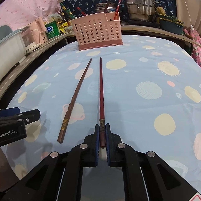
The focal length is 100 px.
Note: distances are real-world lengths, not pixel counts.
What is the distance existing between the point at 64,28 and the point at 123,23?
64.0 cm

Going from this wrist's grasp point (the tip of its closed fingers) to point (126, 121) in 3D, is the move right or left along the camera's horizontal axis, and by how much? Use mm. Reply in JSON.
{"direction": "right", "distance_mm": 32}

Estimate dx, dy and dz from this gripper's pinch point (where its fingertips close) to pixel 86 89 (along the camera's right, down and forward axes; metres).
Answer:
(-0.032, -0.063, 0.060)

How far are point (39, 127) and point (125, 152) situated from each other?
16.0 centimetres

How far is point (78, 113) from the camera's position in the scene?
154 mm

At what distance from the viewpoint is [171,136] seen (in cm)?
9.7

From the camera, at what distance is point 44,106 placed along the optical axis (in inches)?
7.21

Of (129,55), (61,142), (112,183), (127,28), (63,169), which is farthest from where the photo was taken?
(127,28)

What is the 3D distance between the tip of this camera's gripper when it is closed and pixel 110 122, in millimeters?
14

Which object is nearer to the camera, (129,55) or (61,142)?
(61,142)

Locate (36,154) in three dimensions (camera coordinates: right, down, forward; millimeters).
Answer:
(-110, 89, 115)

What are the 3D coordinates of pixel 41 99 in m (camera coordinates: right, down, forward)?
(-0.141, -0.003, 0.200)

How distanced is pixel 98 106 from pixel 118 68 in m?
0.114

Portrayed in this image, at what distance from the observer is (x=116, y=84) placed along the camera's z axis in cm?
18.0

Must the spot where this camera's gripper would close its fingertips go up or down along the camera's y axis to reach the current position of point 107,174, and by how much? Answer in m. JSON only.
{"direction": "down", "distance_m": 0.046}

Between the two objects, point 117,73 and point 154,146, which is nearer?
point 154,146

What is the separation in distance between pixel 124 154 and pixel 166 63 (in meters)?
0.256

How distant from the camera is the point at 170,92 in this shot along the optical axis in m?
0.143

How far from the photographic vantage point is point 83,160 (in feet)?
0.202

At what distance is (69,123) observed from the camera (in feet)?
0.471

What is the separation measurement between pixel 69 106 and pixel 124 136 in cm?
10.5

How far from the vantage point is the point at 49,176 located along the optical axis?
0.130 ft

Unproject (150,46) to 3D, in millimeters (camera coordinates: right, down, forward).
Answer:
(188, -206, 287)

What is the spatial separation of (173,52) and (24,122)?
1.476 ft

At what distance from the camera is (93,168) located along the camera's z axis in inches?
3.77

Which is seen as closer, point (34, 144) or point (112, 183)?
point (112, 183)

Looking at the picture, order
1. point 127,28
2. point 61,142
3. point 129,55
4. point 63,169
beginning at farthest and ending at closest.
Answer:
point 127,28, point 129,55, point 61,142, point 63,169
